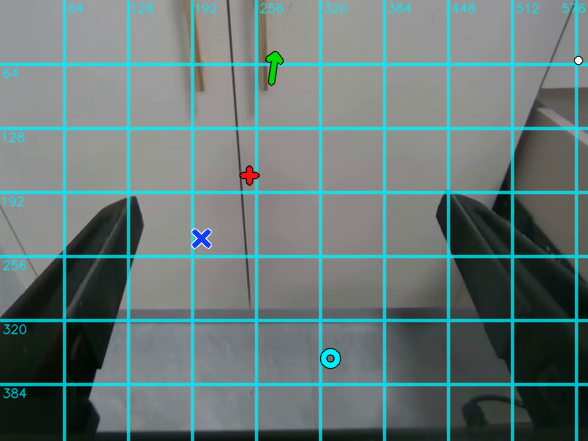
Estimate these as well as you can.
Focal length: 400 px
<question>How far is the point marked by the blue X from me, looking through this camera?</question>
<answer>670 mm.</answer>
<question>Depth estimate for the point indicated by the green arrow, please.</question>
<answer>495 mm.</answer>
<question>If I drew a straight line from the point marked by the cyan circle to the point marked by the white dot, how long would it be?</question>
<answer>632 mm.</answer>
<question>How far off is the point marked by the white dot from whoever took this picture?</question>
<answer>523 mm.</answer>
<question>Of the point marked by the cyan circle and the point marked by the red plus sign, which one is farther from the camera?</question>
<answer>The point marked by the cyan circle.</answer>
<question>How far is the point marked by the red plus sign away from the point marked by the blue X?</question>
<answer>149 mm.</answer>
